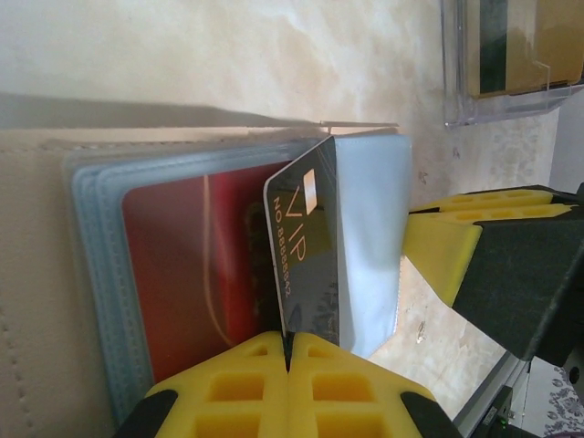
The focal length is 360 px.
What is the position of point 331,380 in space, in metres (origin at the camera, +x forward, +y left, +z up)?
(0.070, -0.009, -0.031)

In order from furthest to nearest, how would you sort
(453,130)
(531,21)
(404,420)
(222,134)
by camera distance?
1. (453,130)
2. (531,21)
3. (222,134)
4. (404,420)

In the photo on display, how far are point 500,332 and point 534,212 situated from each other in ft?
0.16

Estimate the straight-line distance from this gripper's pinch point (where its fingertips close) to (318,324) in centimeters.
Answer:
1.7

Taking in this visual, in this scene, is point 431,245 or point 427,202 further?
point 427,202

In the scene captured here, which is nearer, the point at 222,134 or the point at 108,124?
the point at 108,124

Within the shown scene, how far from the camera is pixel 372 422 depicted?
0.06m

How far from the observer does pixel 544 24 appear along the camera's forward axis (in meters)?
0.18

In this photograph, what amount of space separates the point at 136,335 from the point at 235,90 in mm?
65

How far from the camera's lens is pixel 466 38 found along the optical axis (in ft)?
0.65

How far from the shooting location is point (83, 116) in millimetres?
69

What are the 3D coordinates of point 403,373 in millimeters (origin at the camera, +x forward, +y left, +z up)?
(206, -68, -88)

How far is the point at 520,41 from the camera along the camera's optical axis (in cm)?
18.5

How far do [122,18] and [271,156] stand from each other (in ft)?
0.15

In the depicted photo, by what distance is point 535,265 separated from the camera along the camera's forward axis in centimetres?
12.5

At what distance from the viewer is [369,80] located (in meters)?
0.14

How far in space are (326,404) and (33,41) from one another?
0.262 ft

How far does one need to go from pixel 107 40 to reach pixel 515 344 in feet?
0.53

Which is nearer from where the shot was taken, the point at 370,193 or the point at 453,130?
the point at 370,193

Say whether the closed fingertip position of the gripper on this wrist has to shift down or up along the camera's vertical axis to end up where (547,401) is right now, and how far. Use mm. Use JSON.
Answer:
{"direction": "down", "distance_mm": 280}

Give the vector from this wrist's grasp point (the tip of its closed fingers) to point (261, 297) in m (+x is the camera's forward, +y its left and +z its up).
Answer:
(0.004, 0.007, 0.014)

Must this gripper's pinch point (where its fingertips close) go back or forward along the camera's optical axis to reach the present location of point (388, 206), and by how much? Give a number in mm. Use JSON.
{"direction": "forward", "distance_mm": 54}

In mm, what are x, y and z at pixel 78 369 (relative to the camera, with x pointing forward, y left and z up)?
(72, 42, -30)

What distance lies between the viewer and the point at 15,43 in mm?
60

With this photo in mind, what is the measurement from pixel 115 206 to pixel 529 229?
13.0cm

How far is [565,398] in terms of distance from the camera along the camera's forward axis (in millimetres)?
603

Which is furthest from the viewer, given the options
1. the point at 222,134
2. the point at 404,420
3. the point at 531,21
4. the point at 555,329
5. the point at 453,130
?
the point at 453,130
